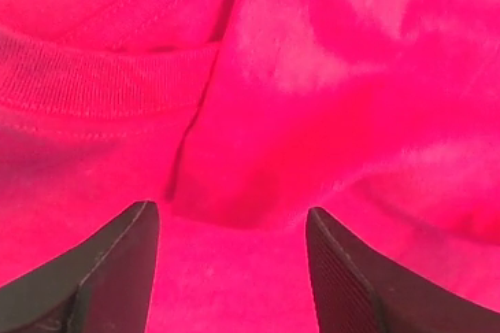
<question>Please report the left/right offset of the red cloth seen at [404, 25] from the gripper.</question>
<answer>right: 57 mm</answer>
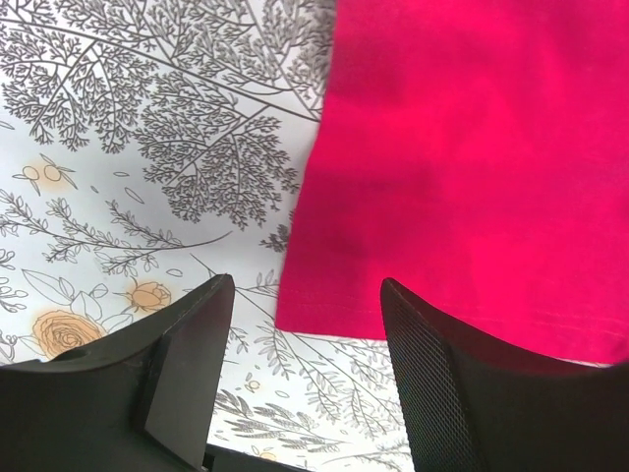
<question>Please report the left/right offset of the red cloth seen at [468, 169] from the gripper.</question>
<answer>right: 62 mm</answer>
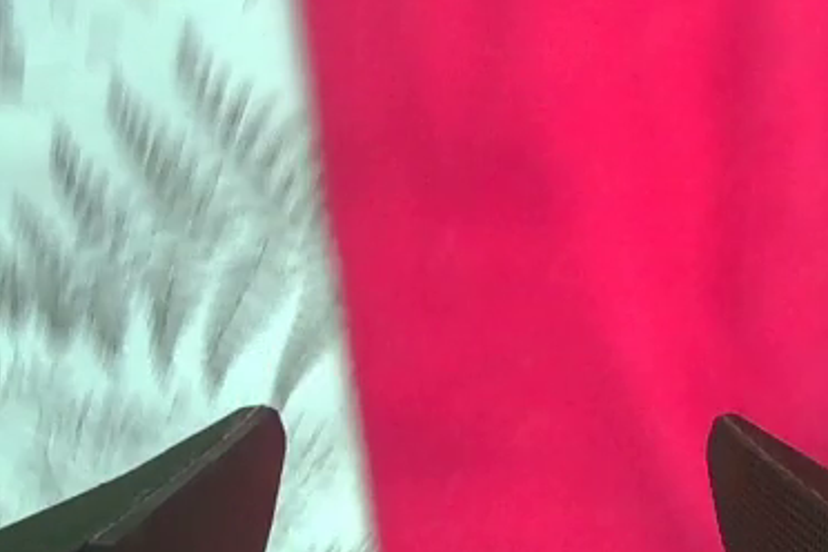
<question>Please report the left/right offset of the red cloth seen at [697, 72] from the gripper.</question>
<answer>right: 52 mm</answer>
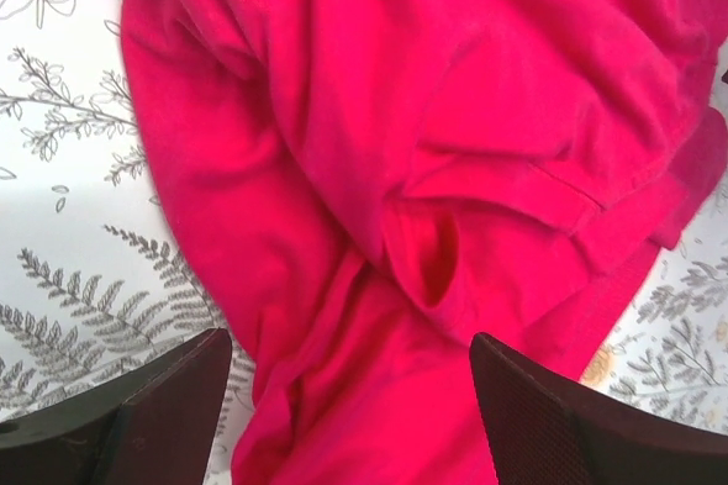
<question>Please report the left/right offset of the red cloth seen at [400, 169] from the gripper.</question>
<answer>right: 17 mm</answer>
